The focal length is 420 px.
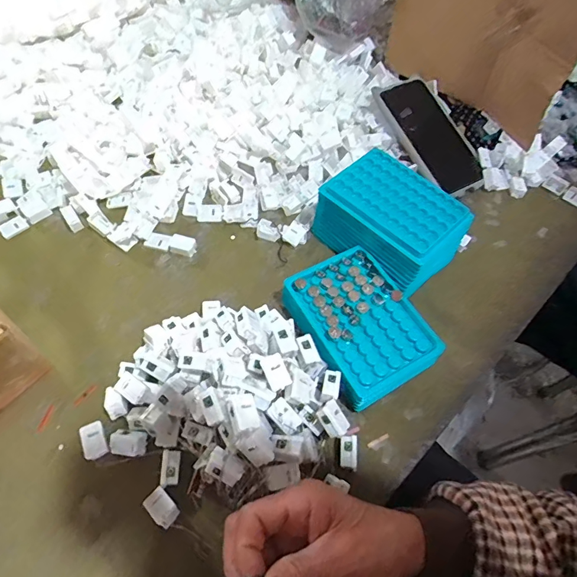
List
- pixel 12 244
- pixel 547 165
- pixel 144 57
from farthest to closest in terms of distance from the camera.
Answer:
pixel 144 57 > pixel 547 165 > pixel 12 244

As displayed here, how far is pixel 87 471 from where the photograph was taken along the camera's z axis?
0.340m

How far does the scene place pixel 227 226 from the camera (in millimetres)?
477

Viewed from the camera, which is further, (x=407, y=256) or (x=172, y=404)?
(x=407, y=256)

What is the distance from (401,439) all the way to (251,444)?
14.8 cm

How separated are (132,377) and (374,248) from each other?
0.254 m

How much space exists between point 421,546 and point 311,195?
353mm

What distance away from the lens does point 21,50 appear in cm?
53.6

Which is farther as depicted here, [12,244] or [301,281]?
[12,244]

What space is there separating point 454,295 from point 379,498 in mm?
220

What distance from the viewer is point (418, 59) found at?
2.231 ft

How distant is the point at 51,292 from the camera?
422 mm

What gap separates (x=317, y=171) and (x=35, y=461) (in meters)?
0.403

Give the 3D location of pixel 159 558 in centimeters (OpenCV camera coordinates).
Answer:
(-9.6, 20.0, 31.5)

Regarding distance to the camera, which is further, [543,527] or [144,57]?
[144,57]

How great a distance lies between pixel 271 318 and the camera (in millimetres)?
391

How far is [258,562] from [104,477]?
14.8 cm

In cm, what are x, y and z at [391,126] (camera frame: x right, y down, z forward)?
(13.0, -20.5, 53.9)

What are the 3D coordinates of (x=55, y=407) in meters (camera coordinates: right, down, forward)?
(-0.201, 0.102, 0.366)

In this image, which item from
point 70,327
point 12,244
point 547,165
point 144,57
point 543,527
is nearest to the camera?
point 543,527

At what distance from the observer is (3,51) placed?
531mm

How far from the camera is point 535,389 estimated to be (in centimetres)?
115.9

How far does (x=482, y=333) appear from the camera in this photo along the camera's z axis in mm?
431
